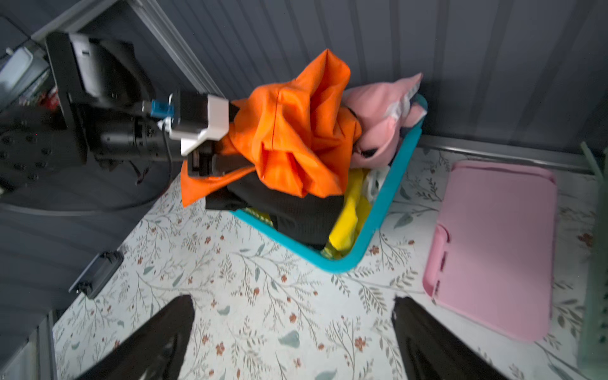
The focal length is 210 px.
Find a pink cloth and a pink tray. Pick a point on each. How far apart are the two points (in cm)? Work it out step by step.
Pink cloth: at (378, 108), depth ~ 24.6 cm
Pink tray: at (499, 237), depth ~ 24.8 cm
Difference across the image ~ 19.9 cm
Depth difference = 24.8 - 24.6 = 0.2 cm
Distance = sqrt(difference across the image**2 + depth difference**2) = sqrt(19.9**2 + 0.2**2) = 19.9 cm
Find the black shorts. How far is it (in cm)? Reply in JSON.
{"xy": [296, 203], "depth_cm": 24.0}
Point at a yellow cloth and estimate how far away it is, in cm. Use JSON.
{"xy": [348, 211], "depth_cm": 24.9}
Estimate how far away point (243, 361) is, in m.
0.31
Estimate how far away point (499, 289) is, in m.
0.23
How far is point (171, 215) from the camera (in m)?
0.57
